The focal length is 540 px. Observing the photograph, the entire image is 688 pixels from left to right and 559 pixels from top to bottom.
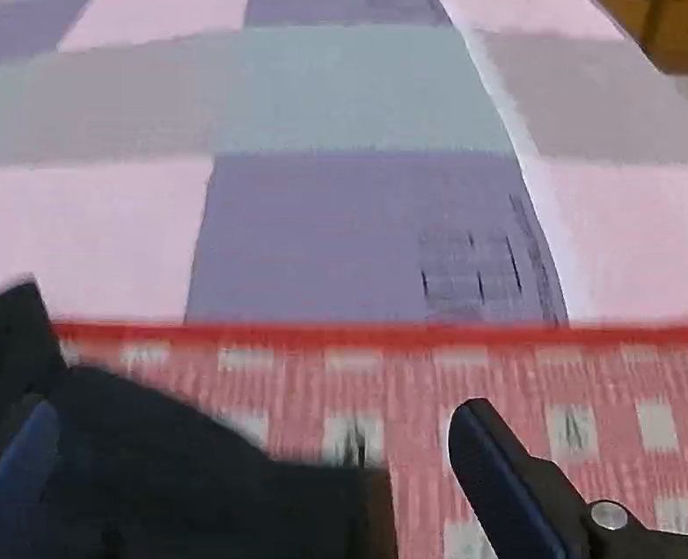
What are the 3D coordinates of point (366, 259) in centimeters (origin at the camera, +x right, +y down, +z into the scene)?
(2.0, -1.7, 47.5)

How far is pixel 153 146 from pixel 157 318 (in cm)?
24.3

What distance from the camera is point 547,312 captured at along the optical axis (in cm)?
44.2

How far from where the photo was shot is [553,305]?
0.45 meters

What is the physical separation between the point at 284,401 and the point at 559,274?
10.58 inches

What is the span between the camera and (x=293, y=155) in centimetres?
56.3

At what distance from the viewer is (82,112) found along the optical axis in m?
0.64

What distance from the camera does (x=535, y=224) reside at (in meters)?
0.51

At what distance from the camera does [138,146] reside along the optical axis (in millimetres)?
585

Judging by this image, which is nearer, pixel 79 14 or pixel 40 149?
pixel 40 149

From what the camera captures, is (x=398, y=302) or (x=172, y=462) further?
(x=398, y=302)

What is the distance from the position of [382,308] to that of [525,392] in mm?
135

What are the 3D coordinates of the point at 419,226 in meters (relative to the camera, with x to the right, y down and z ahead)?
(0.070, -0.048, 0.500)

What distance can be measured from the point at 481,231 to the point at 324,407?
0.742 feet

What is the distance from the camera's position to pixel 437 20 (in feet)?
2.55

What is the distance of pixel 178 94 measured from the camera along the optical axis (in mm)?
647

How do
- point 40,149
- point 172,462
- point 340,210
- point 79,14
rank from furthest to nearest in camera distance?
point 79,14, point 40,149, point 340,210, point 172,462

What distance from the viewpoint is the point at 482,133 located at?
1.941ft

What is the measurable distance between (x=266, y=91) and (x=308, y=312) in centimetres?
33.6

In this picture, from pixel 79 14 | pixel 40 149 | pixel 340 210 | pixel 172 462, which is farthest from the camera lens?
pixel 79 14

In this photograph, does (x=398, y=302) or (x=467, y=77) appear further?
(x=467, y=77)

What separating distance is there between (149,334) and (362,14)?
24.35 inches

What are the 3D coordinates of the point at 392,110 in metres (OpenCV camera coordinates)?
(0.060, -0.196, 0.614)
